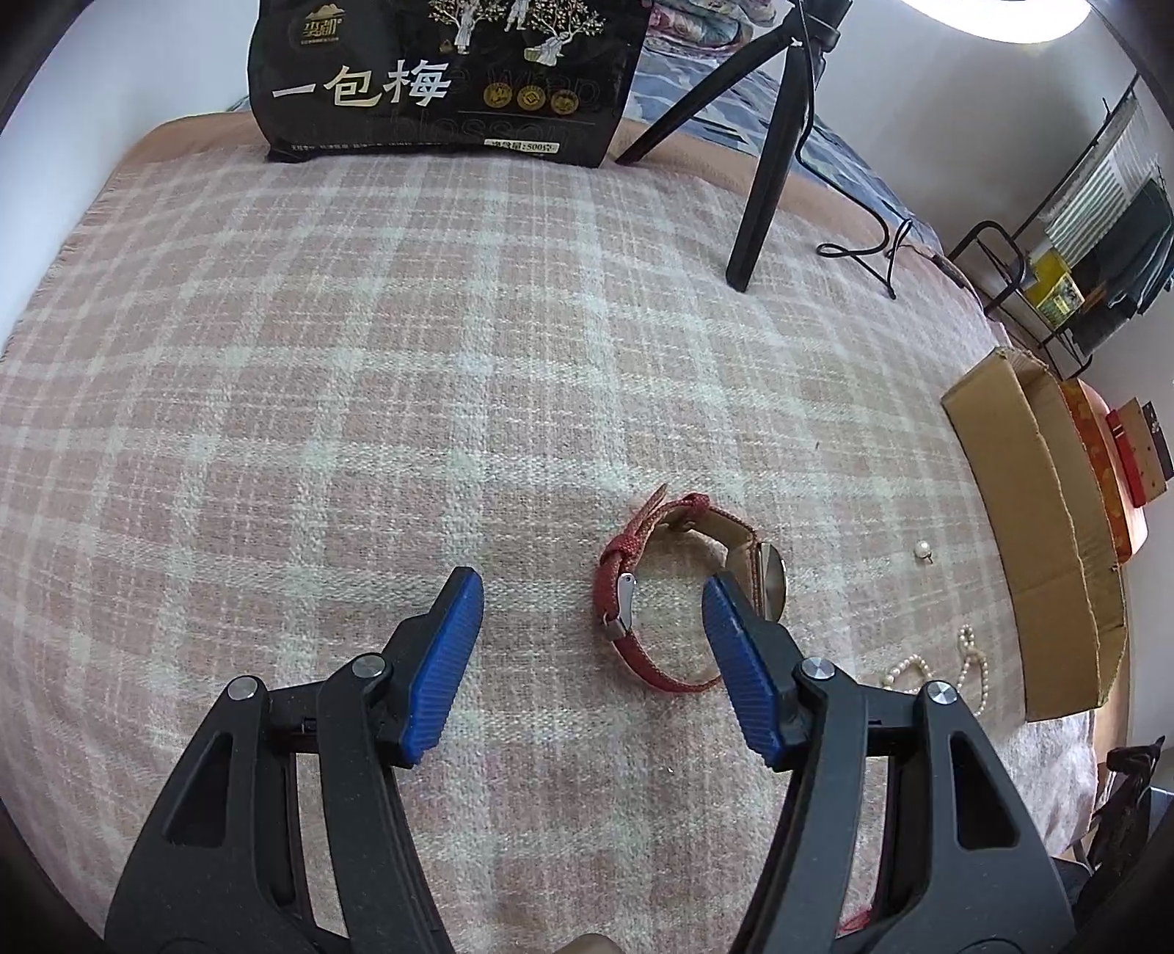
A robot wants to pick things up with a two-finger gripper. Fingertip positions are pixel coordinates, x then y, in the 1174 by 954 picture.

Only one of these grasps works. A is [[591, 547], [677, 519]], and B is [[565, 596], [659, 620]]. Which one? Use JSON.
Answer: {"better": "B", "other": "finger_hits_object"}

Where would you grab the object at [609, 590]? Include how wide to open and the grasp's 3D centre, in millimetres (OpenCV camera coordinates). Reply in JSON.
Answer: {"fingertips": [[624, 473], [718, 713]], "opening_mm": 84, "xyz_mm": [26, 40, 133]}

